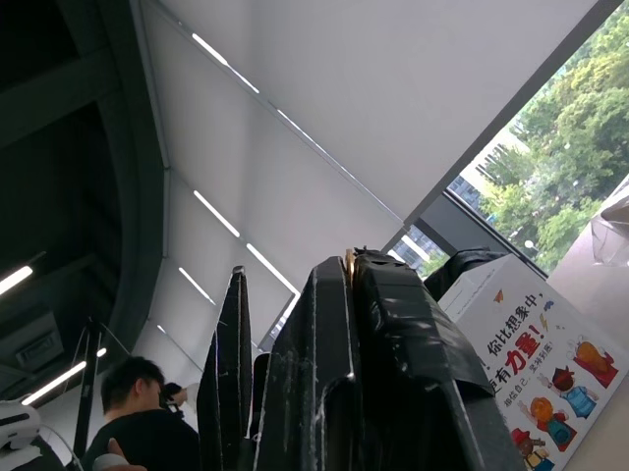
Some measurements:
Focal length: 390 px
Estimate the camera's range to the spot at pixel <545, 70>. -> 97.1 centimetres
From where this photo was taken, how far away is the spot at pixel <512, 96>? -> 105.9 centimetres
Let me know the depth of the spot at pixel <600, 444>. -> 29.3 centimetres
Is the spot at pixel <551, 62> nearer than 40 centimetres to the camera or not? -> No
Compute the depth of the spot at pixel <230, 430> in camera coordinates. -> 8.6 centimetres
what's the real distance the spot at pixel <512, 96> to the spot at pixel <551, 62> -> 12.4 centimetres
